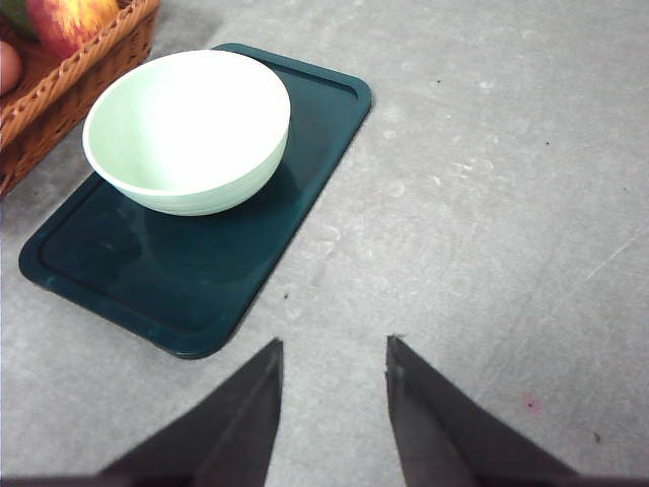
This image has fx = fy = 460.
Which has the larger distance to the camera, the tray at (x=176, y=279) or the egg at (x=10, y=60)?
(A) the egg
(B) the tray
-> (A) the egg
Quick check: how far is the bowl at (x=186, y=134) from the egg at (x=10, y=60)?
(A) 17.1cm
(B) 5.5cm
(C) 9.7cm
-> (A) 17.1cm
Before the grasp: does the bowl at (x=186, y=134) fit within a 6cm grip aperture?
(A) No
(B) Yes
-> (A) No
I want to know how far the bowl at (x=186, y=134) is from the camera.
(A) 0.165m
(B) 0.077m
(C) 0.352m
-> (C) 0.352m
